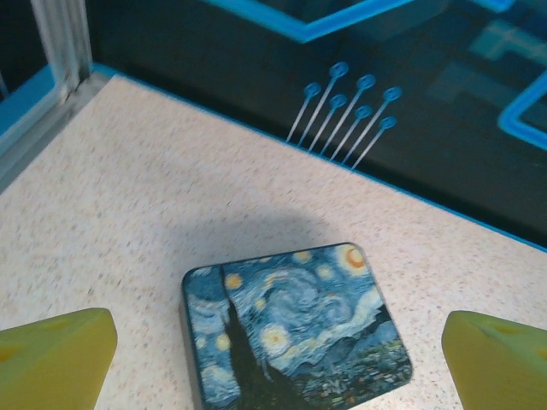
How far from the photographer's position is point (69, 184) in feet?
1.151

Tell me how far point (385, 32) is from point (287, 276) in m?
0.284

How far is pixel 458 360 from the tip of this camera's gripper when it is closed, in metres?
0.048

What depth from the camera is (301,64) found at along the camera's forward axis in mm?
410

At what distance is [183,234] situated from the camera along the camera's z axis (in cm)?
36.0

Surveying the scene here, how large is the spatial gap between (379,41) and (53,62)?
0.415 metres

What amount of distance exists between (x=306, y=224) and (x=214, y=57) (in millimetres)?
246

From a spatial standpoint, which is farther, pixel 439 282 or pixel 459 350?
pixel 439 282

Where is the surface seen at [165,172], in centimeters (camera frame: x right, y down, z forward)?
(-12.9, -3.9, 39.6)

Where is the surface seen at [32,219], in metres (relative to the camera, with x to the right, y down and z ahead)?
(-0.234, 0.014, 0.320)

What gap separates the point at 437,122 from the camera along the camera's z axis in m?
0.432

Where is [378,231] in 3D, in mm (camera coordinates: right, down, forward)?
(142, 37, 450)

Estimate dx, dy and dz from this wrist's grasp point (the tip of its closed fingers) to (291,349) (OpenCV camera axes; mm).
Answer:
(12, 77, 161)

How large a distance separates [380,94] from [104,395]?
1.400 ft

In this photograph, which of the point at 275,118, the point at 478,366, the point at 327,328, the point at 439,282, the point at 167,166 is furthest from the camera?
the point at 275,118

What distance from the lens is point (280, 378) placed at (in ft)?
0.792

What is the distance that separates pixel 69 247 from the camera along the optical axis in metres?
0.317

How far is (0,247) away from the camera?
29.9cm

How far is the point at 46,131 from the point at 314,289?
1.163 feet

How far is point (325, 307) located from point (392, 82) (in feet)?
0.931

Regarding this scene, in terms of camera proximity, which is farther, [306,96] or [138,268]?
[306,96]

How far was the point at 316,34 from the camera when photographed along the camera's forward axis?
0.379 metres

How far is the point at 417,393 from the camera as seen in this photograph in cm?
34.4

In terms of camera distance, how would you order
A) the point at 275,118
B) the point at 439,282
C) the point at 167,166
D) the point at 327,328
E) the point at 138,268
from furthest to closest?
the point at 275,118
the point at 439,282
the point at 167,166
the point at 138,268
the point at 327,328

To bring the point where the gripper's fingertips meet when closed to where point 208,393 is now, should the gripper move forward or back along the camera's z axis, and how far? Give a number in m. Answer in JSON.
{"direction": "forward", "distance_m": 0.130}

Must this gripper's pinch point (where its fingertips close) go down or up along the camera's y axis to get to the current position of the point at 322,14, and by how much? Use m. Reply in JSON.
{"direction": "up", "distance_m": 0.243}

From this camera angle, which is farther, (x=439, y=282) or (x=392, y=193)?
(x=392, y=193)
